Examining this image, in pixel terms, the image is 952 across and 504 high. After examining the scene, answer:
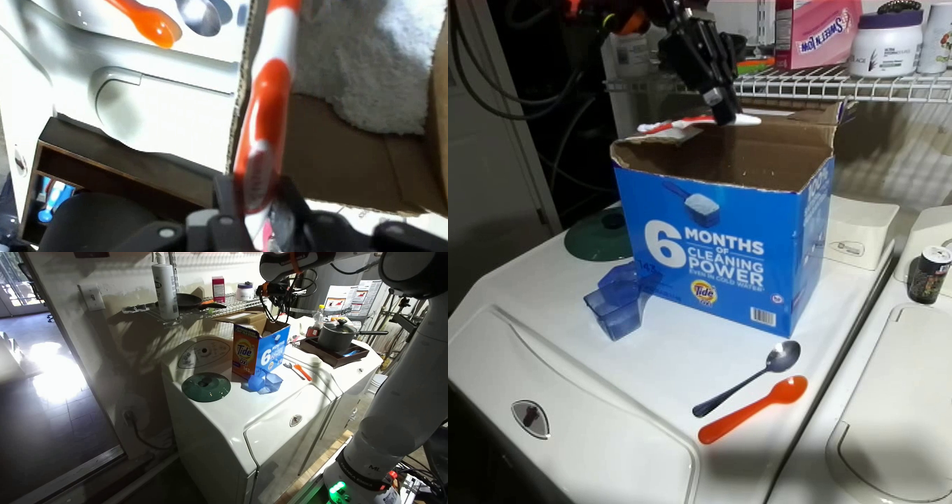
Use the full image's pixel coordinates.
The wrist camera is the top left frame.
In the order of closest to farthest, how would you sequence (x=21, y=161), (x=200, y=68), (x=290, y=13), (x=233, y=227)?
(x=233, y=227) < (x=290, y=13) < (x=200, y=68) < (x=21, y=161)

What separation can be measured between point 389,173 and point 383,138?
0.036 metres

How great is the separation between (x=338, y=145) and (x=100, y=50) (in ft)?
1.027

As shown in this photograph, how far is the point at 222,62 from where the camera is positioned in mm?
514

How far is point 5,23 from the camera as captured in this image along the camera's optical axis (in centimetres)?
56.0

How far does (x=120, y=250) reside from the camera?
0.107 meters

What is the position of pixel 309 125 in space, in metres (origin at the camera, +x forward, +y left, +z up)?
(0.349, -0.069, 0.000)

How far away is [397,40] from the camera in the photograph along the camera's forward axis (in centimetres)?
35.9

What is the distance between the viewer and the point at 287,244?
0.143 metres

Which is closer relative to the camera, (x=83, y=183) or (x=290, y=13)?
(x=290, y=13)

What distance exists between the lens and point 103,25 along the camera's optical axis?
48.7 cm

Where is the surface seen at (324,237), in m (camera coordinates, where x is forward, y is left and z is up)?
(0.120, -0.028, -0.032)

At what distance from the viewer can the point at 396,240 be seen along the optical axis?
0.391 ft

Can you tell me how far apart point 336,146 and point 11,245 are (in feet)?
6.524

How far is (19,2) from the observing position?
1.714 feet

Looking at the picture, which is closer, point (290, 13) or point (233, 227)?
point (233, 227)

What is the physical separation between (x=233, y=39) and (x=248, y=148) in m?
0.352
